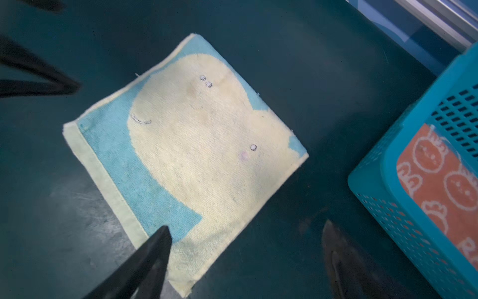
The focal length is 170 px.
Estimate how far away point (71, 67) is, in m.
0.248
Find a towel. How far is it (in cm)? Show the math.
Position in the image: (186, 152)
Edge pixels: (122, 88), (245, 225)
Size in the image = sqrt((245 - 122)^2 + (225 - 88)^2) = 184 px
Physical size ≈ 25.4 cm
Depth = focal length * physical size / size in the image = 170 * 25.4 / 184 = 23.5 cm
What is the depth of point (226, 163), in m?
0.237
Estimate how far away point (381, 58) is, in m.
0.322
